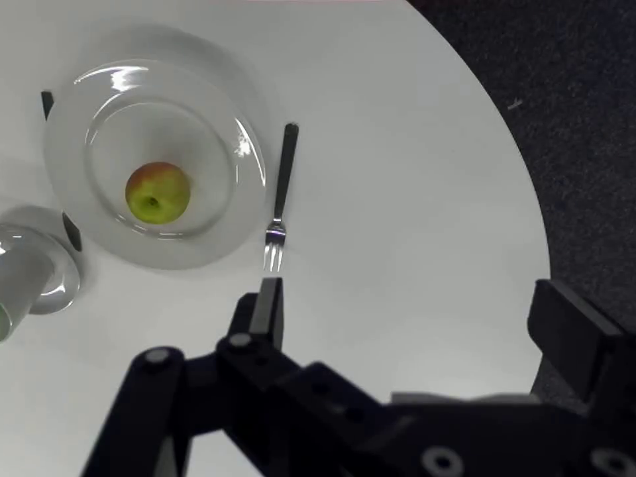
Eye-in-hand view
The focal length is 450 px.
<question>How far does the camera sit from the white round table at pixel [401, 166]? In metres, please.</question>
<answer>Approximately 0.537 metres</answer>
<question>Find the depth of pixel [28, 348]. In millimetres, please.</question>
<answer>Approximately 676 millimetres</answer>
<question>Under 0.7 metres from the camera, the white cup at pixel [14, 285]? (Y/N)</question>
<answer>Y</answer>
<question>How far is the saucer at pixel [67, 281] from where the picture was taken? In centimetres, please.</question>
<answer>Approximately 60.3 centimetres</answer>
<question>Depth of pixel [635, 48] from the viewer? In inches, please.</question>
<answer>Approximately 43.6 inches</answer>
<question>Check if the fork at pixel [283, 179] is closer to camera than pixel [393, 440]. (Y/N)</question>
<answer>N</answer>
